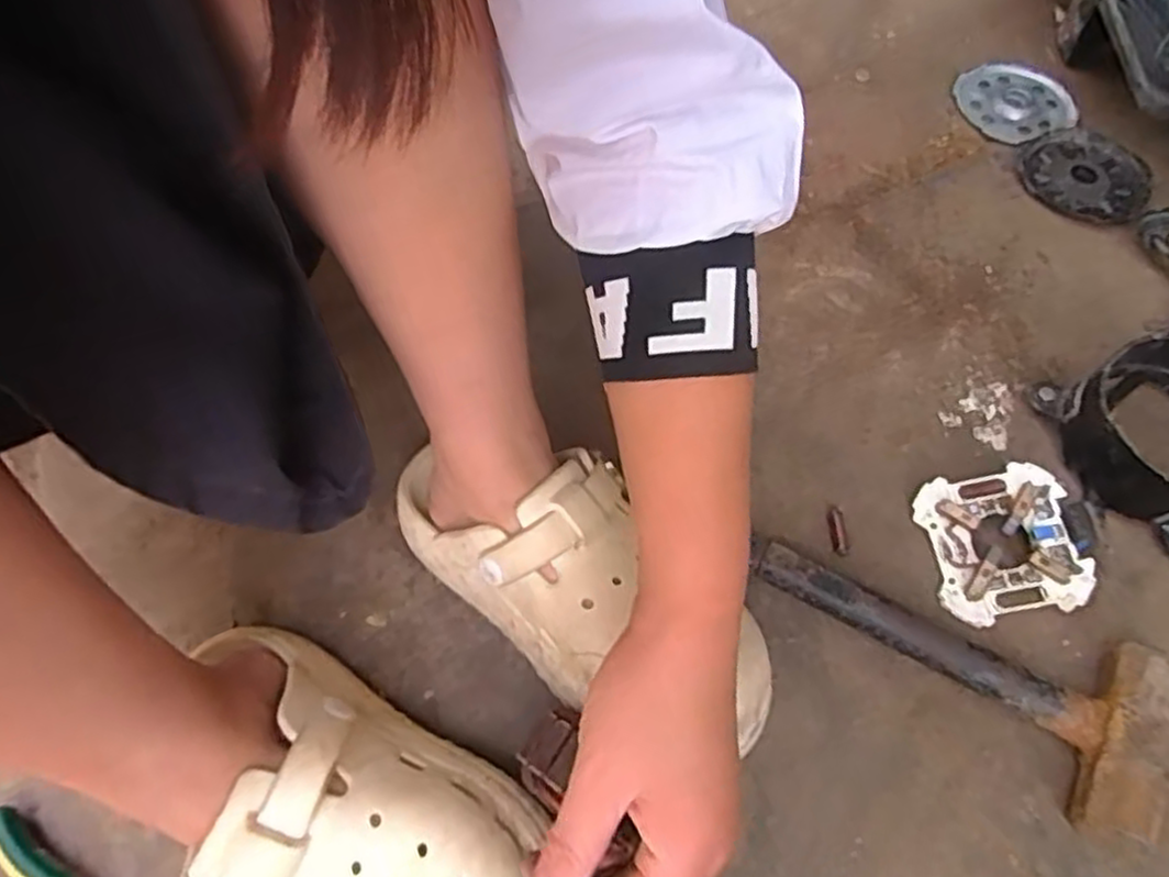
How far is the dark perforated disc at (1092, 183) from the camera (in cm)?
68.1
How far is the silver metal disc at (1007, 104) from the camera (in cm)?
74.2
